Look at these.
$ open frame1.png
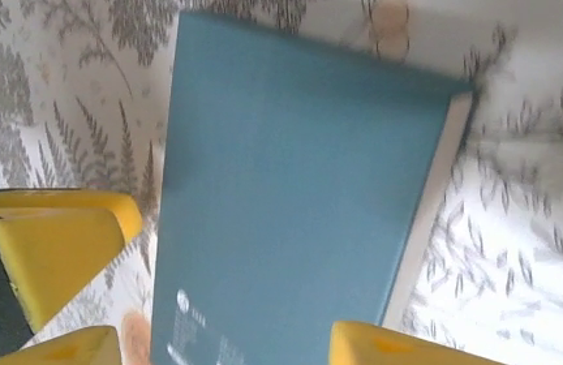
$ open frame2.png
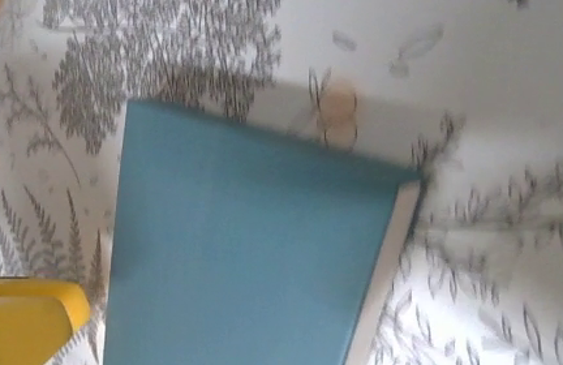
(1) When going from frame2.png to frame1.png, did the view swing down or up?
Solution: down
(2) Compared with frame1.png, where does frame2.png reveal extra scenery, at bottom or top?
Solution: top
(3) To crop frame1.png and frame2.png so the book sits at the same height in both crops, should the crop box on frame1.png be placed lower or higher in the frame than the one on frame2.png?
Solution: higher
